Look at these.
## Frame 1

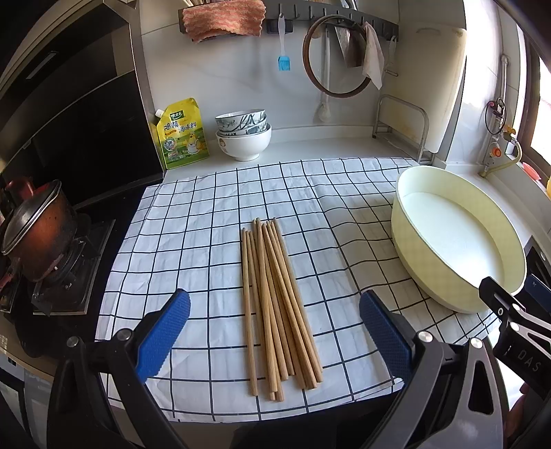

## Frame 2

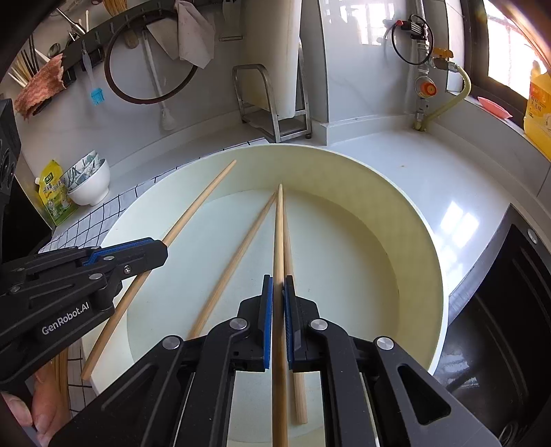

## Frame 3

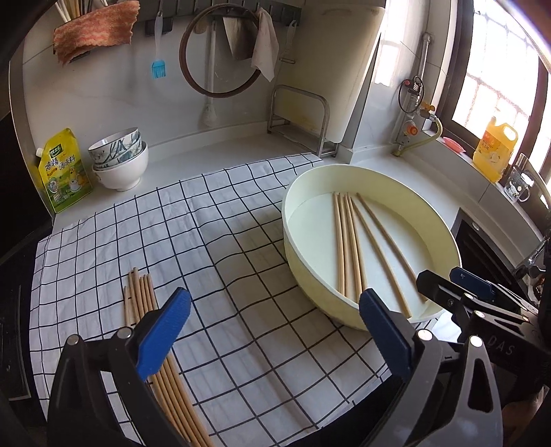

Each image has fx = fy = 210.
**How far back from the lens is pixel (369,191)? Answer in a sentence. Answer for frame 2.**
Relative to the camera, pixel (369,191) sits at a depth of 183 mm.

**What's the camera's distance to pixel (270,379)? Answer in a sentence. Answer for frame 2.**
Along the camera's viewing axis, pixel (270,379) is 124 mm out.

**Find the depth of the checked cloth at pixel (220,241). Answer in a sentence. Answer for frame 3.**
The range from the camera to the checked cloth at pixel (220,241) is 307 mm.

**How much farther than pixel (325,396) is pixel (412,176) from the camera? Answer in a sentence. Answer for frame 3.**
Behind pixel (325,396), at a greater camera distance, sits pixel (412,176), by 401 mm.

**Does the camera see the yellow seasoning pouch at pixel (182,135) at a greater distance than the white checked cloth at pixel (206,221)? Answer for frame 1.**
Yes

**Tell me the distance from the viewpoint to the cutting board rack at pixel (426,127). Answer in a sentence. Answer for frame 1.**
The cutting board rack at pixel (426,127) has a depth from the camera of 391 mm.

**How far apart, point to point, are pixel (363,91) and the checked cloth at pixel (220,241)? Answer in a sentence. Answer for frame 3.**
The estimated distance from the checked cloth at pixel (220,241) to pixel (363,91) is 479 mm.

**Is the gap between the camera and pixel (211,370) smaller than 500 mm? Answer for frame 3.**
Yes

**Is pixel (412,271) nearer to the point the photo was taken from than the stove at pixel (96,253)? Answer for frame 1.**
Yes

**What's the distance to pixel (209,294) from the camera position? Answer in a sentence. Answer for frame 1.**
The depth of pixel (209,294) is 256 mm.

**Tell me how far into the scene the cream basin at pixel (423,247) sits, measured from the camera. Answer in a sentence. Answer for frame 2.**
The cream basin at pixel (423,247) appears at a camera distance of 125 mm.

